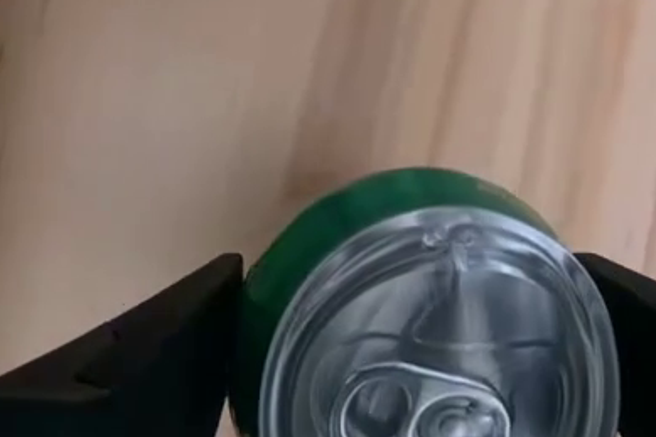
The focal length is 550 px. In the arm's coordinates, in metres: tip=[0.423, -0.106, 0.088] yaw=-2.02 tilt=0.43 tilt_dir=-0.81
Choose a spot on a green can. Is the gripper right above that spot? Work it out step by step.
Green can: pixel (425, 370)
Going straight down, the gripper lands at: (416, 272)
Error right in the picture ≈ -0.008 m
Error up in the picture ≈ -0.009 m
Picture right, in the arm's axes = (cos(yaw), sin(yaw)) = (cos(-2.02), sin(-2.02)) = (-0.434, -0.901)
Picture up, in the arm's axes = (-sin(yaw), cos(yaw)) = (0.901, -0.434)
Move = error right · picture right + error up · picture up = -0.008 · (-0.434, -0.901) + (-0.009) · (0.901, -0.434) = (-0.005, 0.011) m
Target = tip + move = (0.423, -0.106) + (-0.005, 0.011) = (0.418, -0.095) m
Length of the move = √((-0.005)² + 0.011²) = 0.012 m
Lined up (within 0.02 m)? 0.012 < 0.02, so yes
